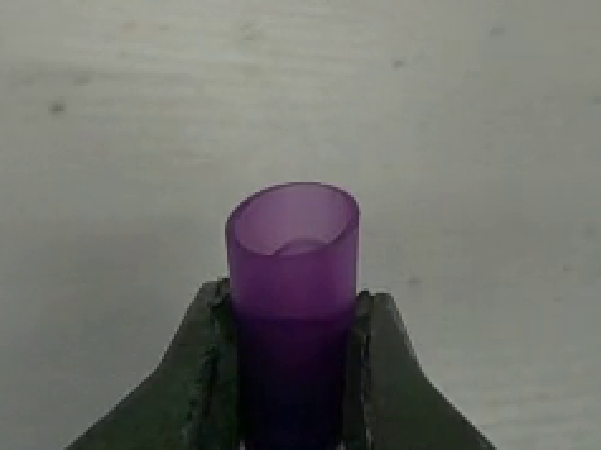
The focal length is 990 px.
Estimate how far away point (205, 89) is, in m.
0.20
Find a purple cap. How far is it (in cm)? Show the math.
Position in the image: (296, 231)
Edges: (238, 327), (349, 327)
Apparent size = 349 - 238 = 111 px
True size ~ 1.4 cm
Distance = focal length * true size / apparent size = 990 * 1.4 / 111 = 12.5 cm
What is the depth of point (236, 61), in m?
0.20
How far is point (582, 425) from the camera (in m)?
0.22
